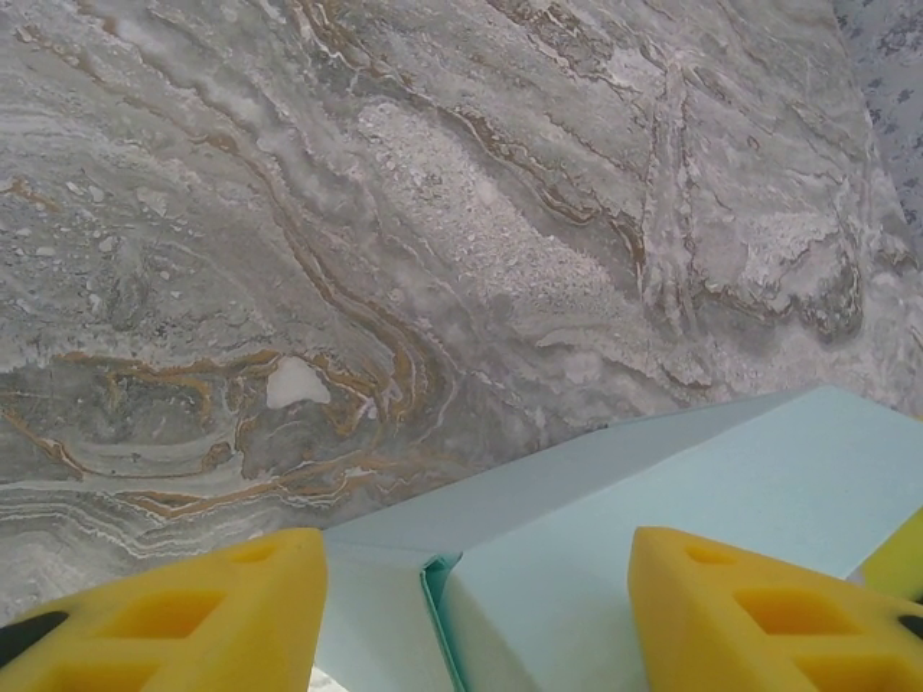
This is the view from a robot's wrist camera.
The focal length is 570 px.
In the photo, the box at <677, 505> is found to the right of the gripper.
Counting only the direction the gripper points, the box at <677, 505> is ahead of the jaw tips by 1.2 in.
